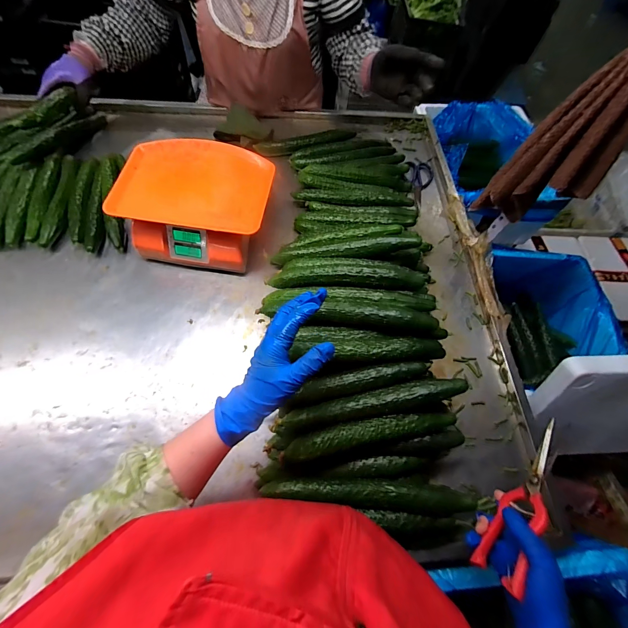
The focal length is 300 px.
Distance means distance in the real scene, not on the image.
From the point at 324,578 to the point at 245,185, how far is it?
0.625 m

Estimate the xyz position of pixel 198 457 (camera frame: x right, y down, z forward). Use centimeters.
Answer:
(-12.2, 15.1, 31.6)

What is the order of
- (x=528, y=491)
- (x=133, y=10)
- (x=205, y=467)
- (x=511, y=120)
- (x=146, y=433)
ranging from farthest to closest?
(x=511, y=120) → (x=133, y=10) → (x=146, y=433) → (x=528, y=491) → (x=205, y=467)

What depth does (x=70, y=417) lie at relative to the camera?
1.722 ft

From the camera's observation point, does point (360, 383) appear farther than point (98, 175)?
No

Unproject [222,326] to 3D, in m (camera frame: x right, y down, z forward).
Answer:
(-0.188, 0.025, 0.613)

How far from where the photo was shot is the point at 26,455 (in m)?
0.495

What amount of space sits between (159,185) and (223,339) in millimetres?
335

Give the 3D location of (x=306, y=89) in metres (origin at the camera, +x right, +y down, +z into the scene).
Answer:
(-0.020, -0.620, 0.823)

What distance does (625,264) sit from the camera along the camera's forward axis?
1361 mm

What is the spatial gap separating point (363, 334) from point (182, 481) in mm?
297

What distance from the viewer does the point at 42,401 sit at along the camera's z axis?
1.757ft

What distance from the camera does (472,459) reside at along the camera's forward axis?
52.8 cm

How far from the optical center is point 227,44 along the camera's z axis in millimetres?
699

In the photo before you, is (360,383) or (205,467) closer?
(205,467)

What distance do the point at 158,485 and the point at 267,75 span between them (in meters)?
0.895

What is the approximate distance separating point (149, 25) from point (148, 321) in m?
0.738

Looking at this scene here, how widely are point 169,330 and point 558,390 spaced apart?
78.5cm

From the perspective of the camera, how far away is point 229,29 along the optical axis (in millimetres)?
673

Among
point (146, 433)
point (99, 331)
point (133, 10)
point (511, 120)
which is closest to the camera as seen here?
point (146, 433)

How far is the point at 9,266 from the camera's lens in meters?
0.639

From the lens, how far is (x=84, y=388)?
1.790 feet

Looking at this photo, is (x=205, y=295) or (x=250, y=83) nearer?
(x=205, y=295)
